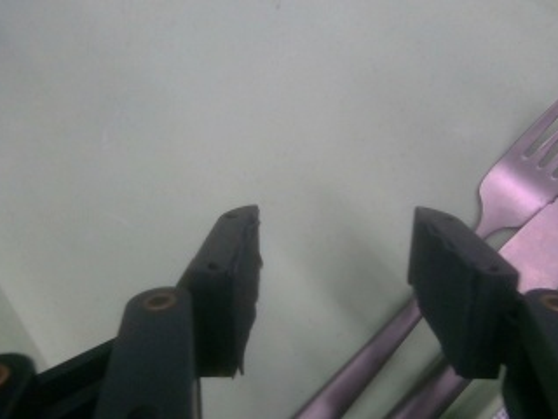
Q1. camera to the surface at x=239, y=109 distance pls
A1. The surface at x=239, y=109 sits about 16.1 centimetres away.

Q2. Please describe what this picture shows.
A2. The picture shows two dark gripper fingers above a pale surface, with a metal fork and another flat metal utensil lying on the right.

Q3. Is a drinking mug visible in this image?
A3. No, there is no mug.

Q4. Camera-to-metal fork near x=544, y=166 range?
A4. Maybe 12.9 centimetres.

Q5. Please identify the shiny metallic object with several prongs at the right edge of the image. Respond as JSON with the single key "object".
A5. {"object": "fork"}

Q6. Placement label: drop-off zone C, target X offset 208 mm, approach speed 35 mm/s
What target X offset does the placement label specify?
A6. The specified target X offset is 208 mm.

